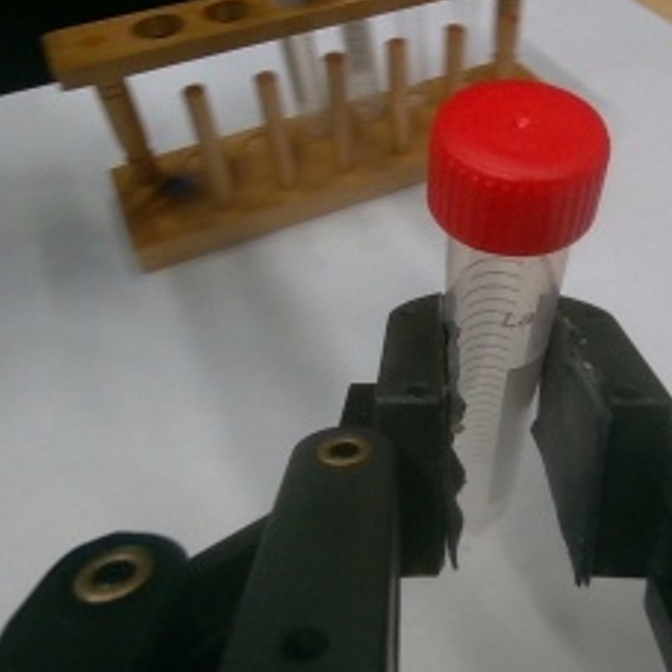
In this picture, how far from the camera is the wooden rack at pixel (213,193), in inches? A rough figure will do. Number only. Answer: 12
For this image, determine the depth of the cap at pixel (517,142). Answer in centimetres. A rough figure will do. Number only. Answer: 6
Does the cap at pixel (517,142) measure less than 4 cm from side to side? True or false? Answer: true
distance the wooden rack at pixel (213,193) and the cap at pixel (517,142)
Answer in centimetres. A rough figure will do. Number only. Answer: 26
